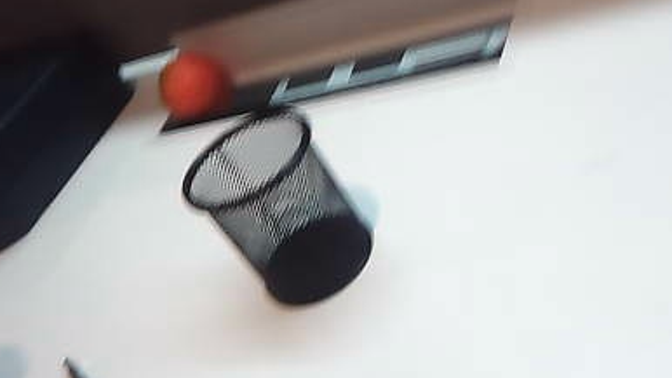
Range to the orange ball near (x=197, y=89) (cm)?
78.0 cm
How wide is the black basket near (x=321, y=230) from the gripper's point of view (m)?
0.072 m
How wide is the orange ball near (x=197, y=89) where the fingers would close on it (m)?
0.072 m
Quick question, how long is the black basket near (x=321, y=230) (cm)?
12.7 cm
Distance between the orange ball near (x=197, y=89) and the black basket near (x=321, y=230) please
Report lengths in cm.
33.3 cm
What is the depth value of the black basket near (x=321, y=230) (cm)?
50.2 cm
